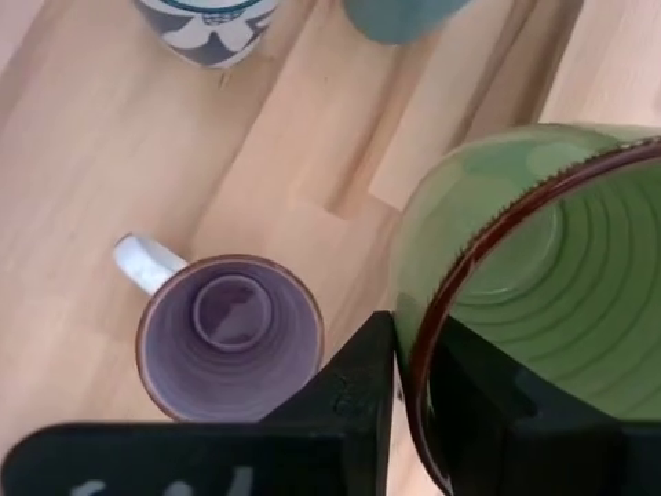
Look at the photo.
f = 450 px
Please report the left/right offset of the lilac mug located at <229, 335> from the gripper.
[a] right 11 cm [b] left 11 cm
[b]
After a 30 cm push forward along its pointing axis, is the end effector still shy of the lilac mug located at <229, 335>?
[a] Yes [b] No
[b]
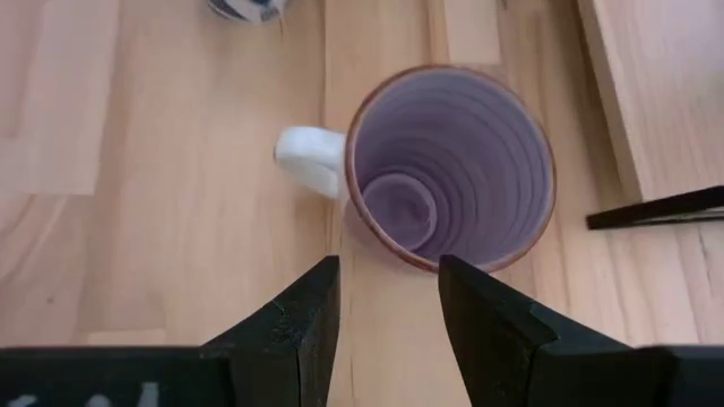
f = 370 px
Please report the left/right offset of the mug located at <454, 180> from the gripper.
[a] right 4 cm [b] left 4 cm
[a]
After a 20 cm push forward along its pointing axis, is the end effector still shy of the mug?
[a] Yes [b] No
[b]
